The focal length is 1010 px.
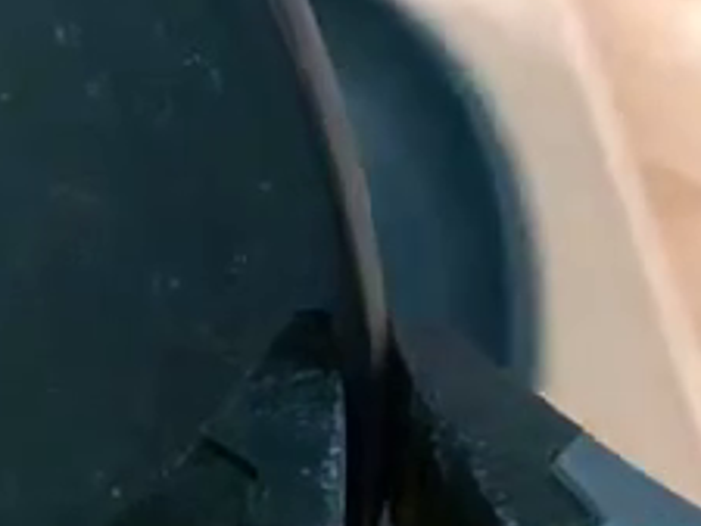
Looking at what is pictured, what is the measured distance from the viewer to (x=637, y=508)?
6.8 centimetres

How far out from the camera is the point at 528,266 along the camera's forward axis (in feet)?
0.662

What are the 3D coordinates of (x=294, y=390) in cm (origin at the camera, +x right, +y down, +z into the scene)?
(-0.5, 1.0, 8.5)

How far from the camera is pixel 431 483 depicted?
0.081 metres

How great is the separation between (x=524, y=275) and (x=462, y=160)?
1.03 inches

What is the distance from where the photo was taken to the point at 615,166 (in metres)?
0.231

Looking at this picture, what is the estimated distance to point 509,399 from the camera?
0.084 meters

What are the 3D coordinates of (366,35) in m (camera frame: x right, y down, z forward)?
(0.003, -0.050, 0.223)

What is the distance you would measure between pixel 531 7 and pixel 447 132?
0.187 ft

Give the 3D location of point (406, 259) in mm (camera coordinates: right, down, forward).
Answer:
(11, -1, 214)

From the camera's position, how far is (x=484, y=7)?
0.254m

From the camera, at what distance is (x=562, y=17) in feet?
0.800

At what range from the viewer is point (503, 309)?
0.198m

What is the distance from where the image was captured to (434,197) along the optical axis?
0.211 m
